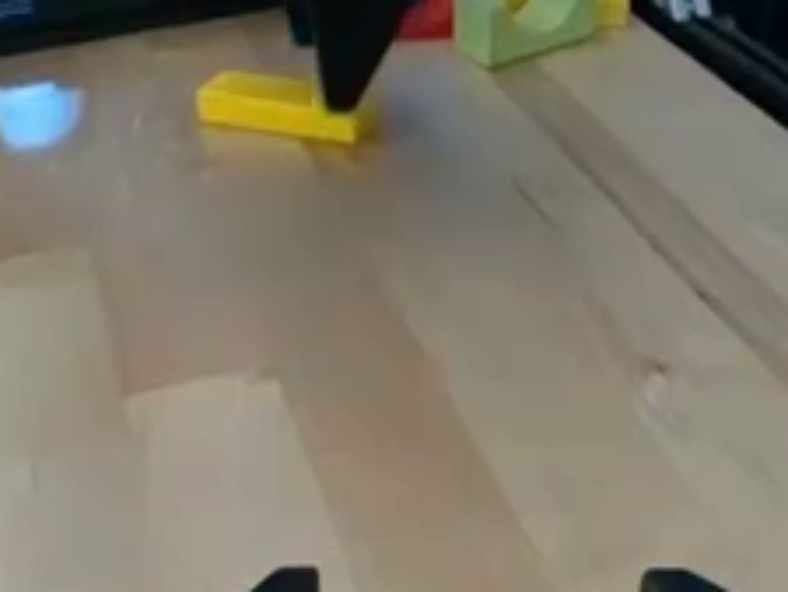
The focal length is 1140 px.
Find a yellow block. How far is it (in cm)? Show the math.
Position in the image: (264, 103)
Edges: (201, 94), (371, 119)
Apparent span = sqrt((371 - 201)**2 + (119 - 94)**2) = 172 px
Physical span ~ 7.5 cm
Distance from the camera = focal length * physical span / apparent span = 1140 * 7.5 / 172 = 49.7 cm
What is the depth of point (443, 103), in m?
0.494
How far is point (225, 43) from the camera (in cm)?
56.0
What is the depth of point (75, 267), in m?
0.412
